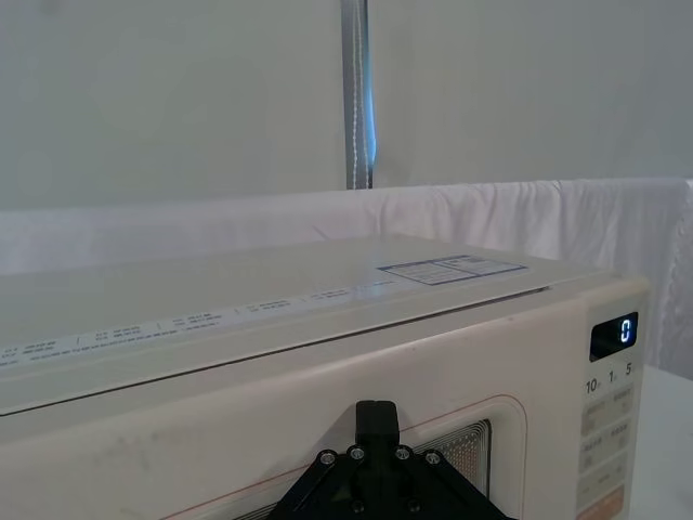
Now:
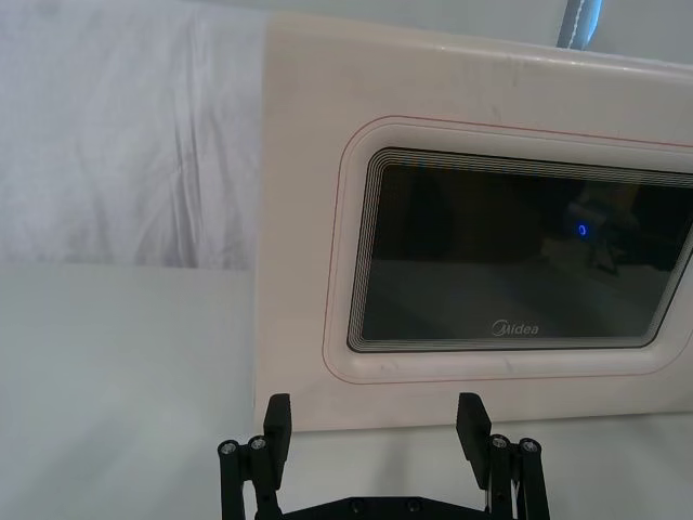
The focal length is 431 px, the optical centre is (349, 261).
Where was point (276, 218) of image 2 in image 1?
out of view
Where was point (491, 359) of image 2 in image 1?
out of view
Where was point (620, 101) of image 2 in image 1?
[327, 415]
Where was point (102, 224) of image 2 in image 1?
out of view
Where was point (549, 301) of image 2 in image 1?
out of view
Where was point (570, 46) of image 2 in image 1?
[356, 167]
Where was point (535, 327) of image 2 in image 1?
out of view
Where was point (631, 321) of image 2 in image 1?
out of view
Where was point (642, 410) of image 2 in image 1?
out of view
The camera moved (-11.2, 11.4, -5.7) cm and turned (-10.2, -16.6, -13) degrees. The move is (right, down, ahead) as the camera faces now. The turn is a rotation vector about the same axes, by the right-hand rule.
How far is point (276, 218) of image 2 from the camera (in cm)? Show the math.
In image 1: out of view, so can't triangulate
Estimated depth ≈ 21.4 cm
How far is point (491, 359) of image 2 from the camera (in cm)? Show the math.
In image 1: out of view, so can't triangulate
Estimated depth ≈ 28.3 cm
